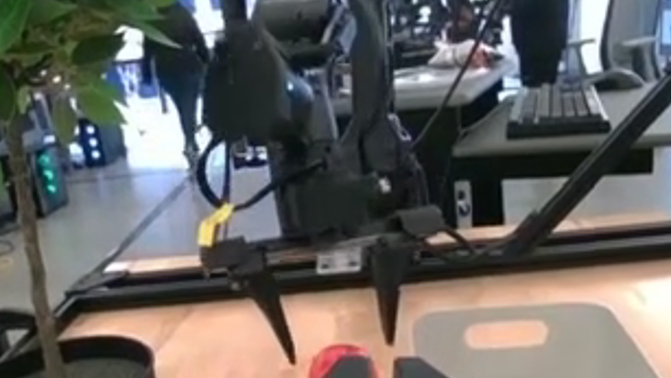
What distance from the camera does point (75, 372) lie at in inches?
18.08

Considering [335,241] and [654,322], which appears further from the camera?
[654,322]

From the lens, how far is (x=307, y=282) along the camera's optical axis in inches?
31.02

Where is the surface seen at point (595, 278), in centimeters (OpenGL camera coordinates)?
(26.9, -9.4, -73.3)

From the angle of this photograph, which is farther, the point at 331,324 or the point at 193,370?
the point at 331,324

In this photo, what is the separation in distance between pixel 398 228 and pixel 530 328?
126 millimetres

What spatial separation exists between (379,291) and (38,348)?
9.70 inches

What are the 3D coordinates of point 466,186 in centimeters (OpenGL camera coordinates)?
(21.0, 0.1, -115.3)

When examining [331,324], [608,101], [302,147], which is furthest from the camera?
[608,101]

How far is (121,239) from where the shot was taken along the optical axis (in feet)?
12.013

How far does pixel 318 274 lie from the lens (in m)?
0.789

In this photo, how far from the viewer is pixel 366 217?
474 millimetres

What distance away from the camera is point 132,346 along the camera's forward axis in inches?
18.22

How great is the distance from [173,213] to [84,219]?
58.6 cm

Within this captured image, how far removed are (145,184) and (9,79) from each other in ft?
15.528

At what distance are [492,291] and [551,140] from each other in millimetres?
445

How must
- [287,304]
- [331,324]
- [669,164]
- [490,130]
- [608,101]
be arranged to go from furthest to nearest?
[608,101], [490,130], [669,164], [287,304], [331,324]

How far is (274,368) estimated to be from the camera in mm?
617

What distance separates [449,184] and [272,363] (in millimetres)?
611

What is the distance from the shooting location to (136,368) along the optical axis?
1.473 feet

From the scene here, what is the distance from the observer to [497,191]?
3.772 ft

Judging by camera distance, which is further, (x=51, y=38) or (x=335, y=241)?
(x=335, y=241)

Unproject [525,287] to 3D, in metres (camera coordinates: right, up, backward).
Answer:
(0.196, -0.102, -0.727)
